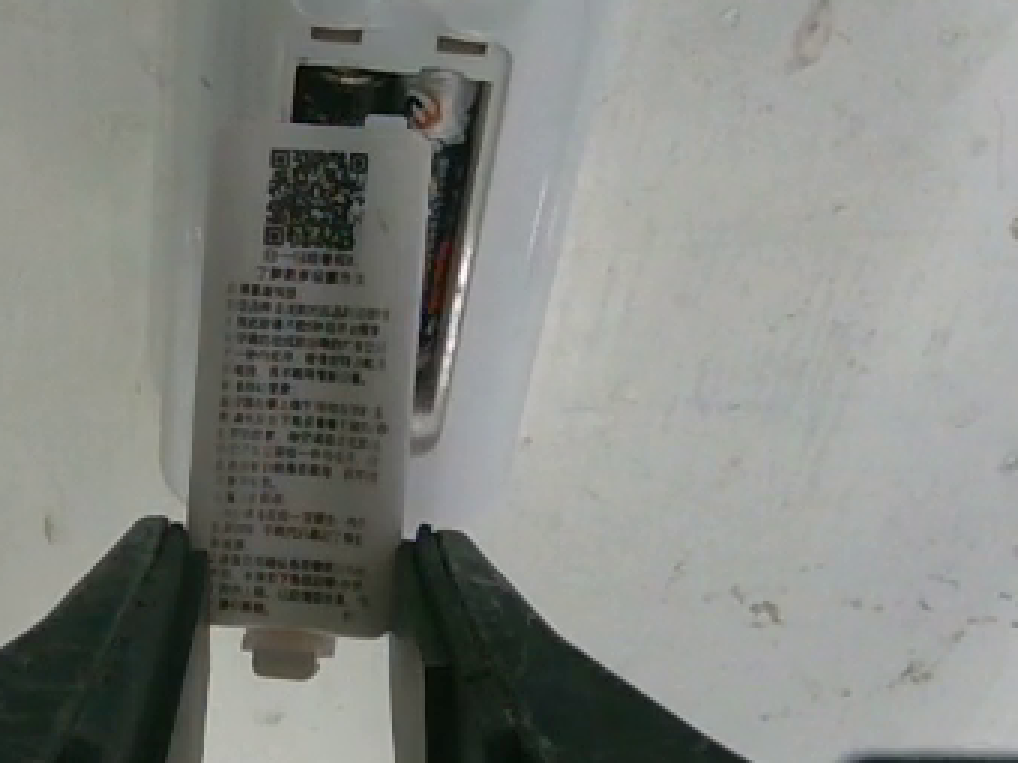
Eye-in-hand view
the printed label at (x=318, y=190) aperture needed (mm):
23
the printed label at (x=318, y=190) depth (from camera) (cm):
13
